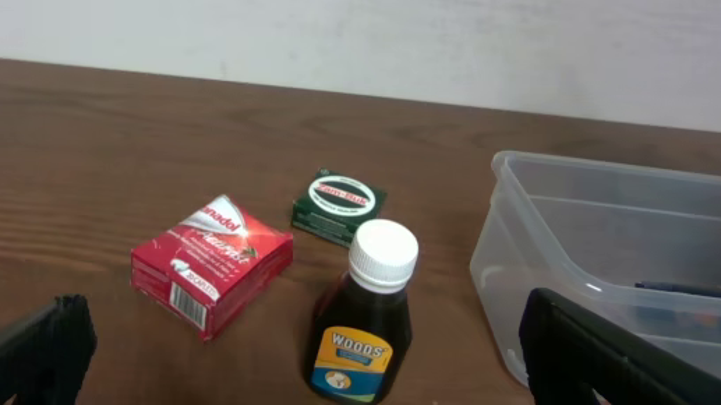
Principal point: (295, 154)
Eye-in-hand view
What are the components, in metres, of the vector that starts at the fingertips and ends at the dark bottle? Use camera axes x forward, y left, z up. (0.126, -0.031, -0.056)
